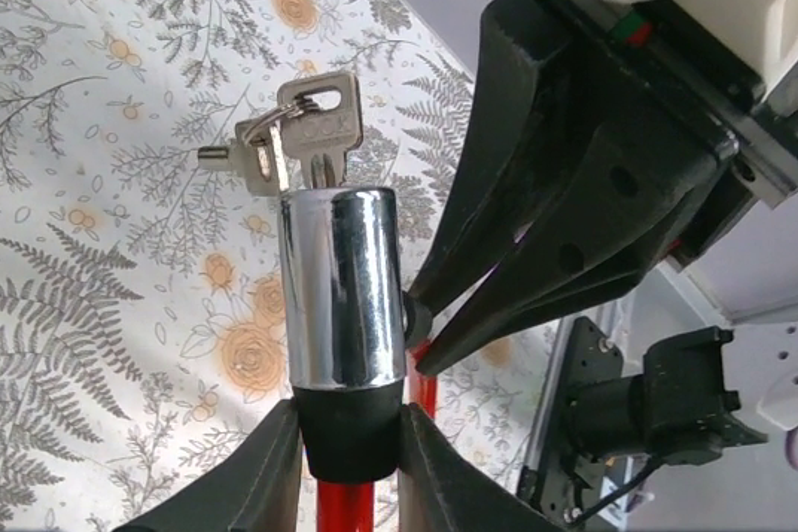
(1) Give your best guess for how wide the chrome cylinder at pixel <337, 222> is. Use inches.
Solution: 0.8 in wide.
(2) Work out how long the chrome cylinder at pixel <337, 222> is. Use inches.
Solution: It's 1.5 in long.
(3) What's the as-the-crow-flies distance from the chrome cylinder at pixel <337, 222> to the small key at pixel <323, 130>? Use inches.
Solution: It's about 0.6 in.
